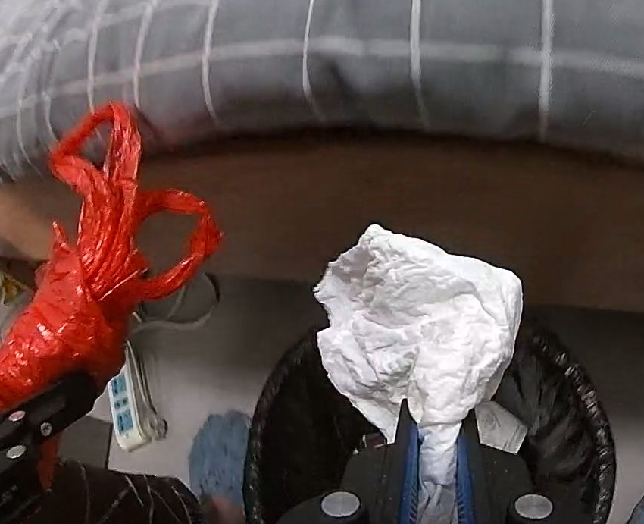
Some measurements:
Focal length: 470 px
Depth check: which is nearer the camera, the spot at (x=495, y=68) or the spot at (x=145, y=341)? the spot at (x=495, y=68)
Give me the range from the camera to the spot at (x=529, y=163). 20.8 cm
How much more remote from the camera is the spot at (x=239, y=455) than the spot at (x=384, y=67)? 41.1 cm
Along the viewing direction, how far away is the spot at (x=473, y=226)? 27.0 cm
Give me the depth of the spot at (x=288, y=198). 29.8 cm
